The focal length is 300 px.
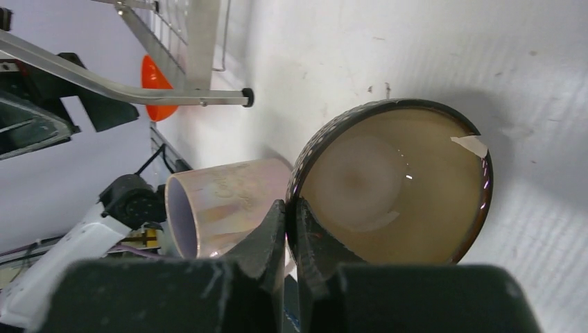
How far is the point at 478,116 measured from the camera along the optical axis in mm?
177

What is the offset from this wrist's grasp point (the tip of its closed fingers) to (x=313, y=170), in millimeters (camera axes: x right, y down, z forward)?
(12, -17, 14)

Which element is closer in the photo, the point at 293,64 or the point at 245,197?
the point at 245,197

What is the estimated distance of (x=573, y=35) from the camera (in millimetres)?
141

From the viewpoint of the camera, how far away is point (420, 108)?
0.144 m

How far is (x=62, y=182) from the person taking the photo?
27.57 inches

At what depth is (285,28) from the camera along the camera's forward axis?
0.301 metres

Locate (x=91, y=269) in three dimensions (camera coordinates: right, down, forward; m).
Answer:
(-0.023, 0.011, 0.034)

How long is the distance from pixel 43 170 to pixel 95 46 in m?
0.300

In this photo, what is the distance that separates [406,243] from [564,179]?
8.6cm

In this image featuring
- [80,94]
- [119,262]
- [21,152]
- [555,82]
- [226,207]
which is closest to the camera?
[119,262]

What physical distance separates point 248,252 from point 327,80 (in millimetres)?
216

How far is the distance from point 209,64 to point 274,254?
0.297 metres

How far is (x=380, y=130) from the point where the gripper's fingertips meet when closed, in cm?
6.4

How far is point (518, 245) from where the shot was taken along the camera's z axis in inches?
6.75

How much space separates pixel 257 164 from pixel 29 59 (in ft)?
0.662

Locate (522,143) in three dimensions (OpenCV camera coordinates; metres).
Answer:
(0.125, -0.014, 0.162)

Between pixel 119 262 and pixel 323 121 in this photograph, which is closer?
pixel 119 262

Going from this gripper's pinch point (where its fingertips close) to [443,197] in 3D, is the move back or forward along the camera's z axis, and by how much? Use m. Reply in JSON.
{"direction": "forward", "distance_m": 0.025}

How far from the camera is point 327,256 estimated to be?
0.260 ft

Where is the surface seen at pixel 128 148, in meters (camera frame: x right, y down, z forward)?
(-0.428, -0.052, 0.766)

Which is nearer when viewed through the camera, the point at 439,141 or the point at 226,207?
the point at 439,141

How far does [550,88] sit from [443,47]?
6.2 centimetres

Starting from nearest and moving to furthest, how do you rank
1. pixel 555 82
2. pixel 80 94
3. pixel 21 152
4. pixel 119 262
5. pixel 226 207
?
1. pixel 119 262
2. pixel 555 82
3. pixel 226 207
4. pixel 21 152
5. pixel 80 94

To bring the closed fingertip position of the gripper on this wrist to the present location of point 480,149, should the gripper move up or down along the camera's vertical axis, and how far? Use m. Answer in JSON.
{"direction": "up", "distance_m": 0.028}

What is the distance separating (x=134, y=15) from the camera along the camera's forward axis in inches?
20.45

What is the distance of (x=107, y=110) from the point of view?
0.367m
